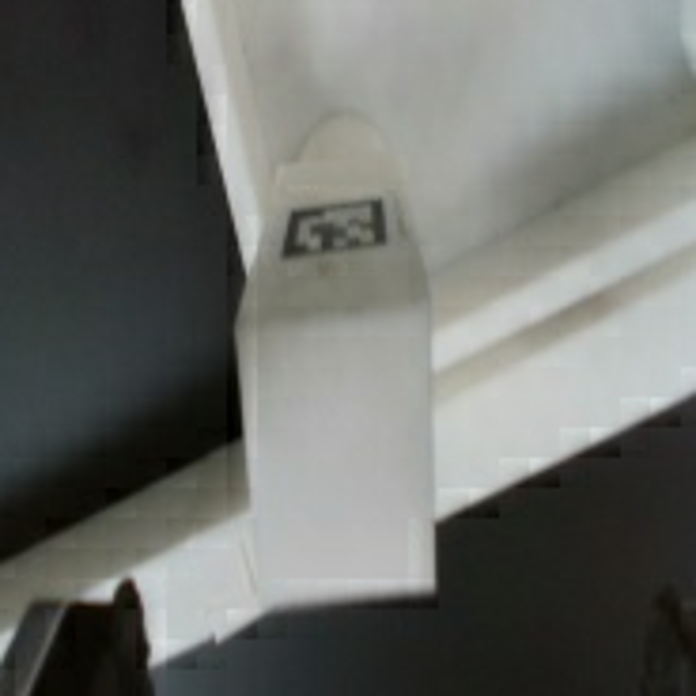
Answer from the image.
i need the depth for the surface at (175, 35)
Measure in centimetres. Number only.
17.4
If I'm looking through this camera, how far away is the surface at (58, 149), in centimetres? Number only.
18.2
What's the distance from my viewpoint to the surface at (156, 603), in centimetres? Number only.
18.1
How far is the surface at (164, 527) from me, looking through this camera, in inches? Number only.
7.3
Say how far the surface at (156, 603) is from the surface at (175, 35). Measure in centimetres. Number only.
9.5
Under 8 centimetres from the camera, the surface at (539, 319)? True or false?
False.
